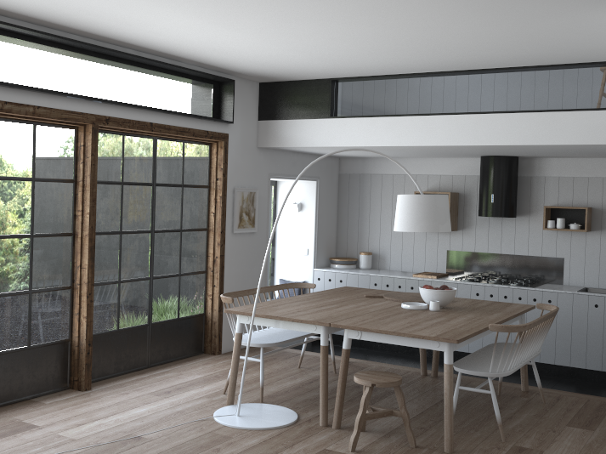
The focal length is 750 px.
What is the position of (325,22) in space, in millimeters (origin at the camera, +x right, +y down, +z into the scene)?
(154, -1414, 5167)

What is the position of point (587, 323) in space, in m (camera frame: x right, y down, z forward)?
(2.89, 0.98, 7.67)

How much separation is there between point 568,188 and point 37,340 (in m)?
5.69

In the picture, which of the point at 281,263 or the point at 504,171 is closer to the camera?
the point at 504,171

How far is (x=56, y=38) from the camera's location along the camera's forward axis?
5.63 m

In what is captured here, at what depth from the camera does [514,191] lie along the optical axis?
8.30m

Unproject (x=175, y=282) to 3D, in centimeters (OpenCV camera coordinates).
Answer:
(-123, 54, 725)

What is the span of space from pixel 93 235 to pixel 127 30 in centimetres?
168

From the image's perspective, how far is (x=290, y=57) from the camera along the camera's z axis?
6517 millimetres

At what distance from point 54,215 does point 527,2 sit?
3825mm

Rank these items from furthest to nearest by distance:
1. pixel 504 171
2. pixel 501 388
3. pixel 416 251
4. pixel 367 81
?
pixel 416 251 → pixel 504 171 → pixel 367 81 → pixel 501 388

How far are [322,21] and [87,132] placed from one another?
7.18 feet

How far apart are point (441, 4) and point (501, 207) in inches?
159

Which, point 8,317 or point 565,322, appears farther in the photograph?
point 565,322

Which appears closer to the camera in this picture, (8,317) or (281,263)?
(8,317)

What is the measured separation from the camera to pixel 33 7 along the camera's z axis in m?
4.97

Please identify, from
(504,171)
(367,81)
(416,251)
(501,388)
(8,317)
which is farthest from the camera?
(416,251)

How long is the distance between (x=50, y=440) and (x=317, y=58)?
3729 mm

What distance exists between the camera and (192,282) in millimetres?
7477

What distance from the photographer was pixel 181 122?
22.9 feet

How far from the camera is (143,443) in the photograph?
4.91 metres

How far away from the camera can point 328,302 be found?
20.9 ft

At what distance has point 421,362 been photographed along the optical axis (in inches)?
278
